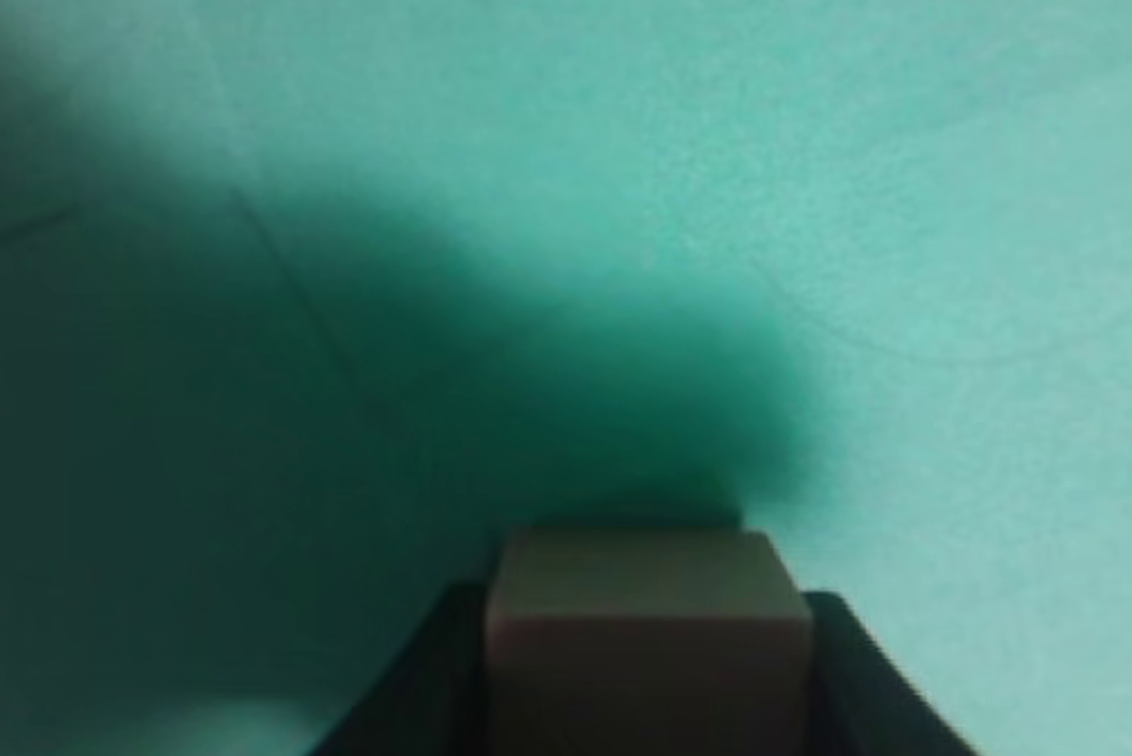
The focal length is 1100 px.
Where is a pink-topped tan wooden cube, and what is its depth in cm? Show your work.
Location: (648, 653)
Opposite edges: (489, 725), (802, 728)
Size in pixels = √((802 − 489)² + (728 − 725)²) = 313 px
True size ≈ 2.7 cm
Distance = focal length × true size ÷ size in pixels = 1100 × 2.7 ÷ 313 = 9.5 cm
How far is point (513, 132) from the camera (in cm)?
11.3
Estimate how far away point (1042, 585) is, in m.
0.13
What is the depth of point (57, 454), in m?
0.12
